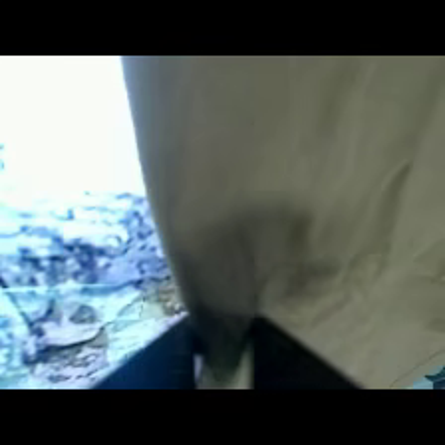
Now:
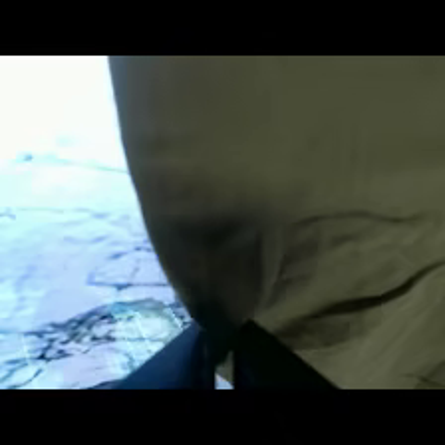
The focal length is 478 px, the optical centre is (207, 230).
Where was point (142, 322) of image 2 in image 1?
moved
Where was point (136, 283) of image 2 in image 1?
moved
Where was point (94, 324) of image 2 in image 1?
moved
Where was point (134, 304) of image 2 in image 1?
moved
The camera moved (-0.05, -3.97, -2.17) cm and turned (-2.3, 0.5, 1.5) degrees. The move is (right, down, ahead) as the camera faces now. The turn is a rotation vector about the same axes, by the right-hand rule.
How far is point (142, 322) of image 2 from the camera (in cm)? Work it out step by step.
Match in image 1: it moved, so can't triangulate
Depth by eye ≈ 18.6 cm
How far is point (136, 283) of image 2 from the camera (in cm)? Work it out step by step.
Match in image 1: it moved, so can't triangulate
Depth by eye ≈ 17.0 cm
